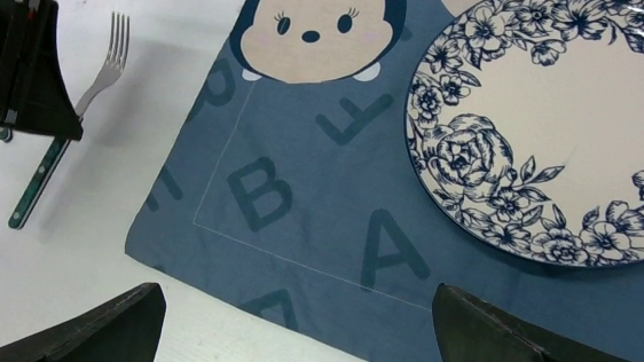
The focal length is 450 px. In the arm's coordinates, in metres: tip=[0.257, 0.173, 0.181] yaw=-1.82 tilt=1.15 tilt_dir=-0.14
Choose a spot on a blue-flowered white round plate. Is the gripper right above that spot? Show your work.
Blue-flowered white round plate: pixel (536, 102)
Where the gripper would land: (363, 328)
Gap right in the picture ≈ 0.132 m
Gap up in the picture ≈ 0.155 m
Picture right, in the arm's axes = (cos(yaw), sin(yaw)) = (cos(-1.82), sin(-1.82)) = (-0.247, -0.969)
Picture up, in the arm's axes = (-sin(yaw), cos(yaw)) = (0.969, -0.247)
Move = gap right · picture right + gap up · picture up = 0.132 · (-0.247, -0.969) + 0.155 · (0.969, -0.247) = (0.118, -0.166) m
Goal = tip + move = (0.257, 0.173) + (0.118, -0.166) = (0.375, 0.007) m
Distance to move = √(0.118² + (-0.166)²) = 0.204 m
Lined up (within 0.02 m)? 0.204 ≥ 0.02, so no
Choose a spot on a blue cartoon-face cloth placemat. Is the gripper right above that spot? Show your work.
Blue cartoon-face cloth placemat: pixel (288, 207)
Where the gripper would land: (363, 328)
Gap right in the picture ≈ -0.055 m
Gap up in the picture ≈ 0.094 m
Picture right, in the arm's axes = (cos(yaw), sin(yaw)) = (cos(-1.82), sin(-1.82)) = (-0.247, -0.969)
Picture up, in the arm's axes = (-sin(yaw), cos(yaw)) = (0.969, -0.247)
Move = gap right · picture right + gap up · picture up = -0.055 · (-0.247, -0.969) + 0.094 · (0.969, -0.247) = (0.105, 0.030) m
Goal = tip + move = (0.257, 0.173) + (0.105, 0.030) = (0.362, 0.203) m
Distance to move = √(0.105² + 0.030²) = 0.109 m
Lined up (within 0.02 m)? 0.109 ≥ 0.02, so no
